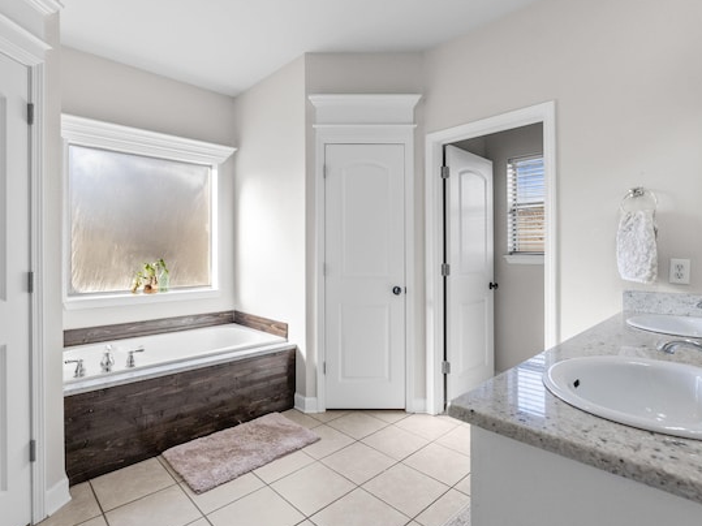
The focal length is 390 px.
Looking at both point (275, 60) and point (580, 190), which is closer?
point (580, 190)

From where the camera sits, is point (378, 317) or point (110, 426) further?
point (378, 317)

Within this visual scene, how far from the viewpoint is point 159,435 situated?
2292mm

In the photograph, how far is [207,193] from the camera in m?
3.64

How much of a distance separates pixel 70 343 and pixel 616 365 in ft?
10.8

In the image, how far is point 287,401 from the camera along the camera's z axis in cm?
295

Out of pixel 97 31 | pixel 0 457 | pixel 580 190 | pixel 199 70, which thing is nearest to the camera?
pixel 0 457

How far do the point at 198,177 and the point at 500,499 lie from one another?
11.5 ft

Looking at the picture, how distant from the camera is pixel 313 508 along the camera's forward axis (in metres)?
1.83

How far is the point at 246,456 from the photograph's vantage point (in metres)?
2.25

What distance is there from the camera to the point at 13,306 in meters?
1.61

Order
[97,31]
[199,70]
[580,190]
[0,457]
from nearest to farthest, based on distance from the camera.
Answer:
[0,457] → [580,190] → [97,31] → [199,70]

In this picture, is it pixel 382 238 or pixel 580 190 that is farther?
pixel 382 238

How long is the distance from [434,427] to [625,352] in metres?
1.70

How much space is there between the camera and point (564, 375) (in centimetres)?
100

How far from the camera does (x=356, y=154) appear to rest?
2.85m

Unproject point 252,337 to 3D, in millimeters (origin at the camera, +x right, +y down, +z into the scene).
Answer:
(-849, 640, 3319)

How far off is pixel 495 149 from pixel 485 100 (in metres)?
1.03

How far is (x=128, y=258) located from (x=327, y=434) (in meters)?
2.16

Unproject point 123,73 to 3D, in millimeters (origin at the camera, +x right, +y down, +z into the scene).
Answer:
(-1794, -1491, 3005)

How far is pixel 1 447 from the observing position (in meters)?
1.57

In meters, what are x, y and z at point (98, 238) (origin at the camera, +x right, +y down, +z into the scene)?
(-2.01, -0.19, 3.04)

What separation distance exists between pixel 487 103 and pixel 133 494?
2973 millimetres
